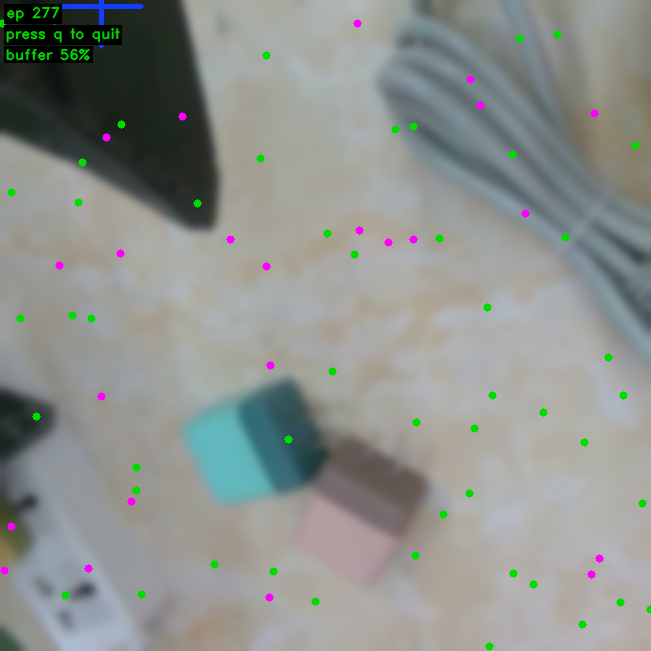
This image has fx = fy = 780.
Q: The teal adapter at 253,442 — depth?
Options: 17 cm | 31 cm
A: 31 cm
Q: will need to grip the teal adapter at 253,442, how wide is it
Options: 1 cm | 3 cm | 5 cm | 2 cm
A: 5 cm
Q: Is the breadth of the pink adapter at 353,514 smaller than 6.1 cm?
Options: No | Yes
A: Yes
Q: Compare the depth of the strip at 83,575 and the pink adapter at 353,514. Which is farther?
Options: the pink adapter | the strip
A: the strip
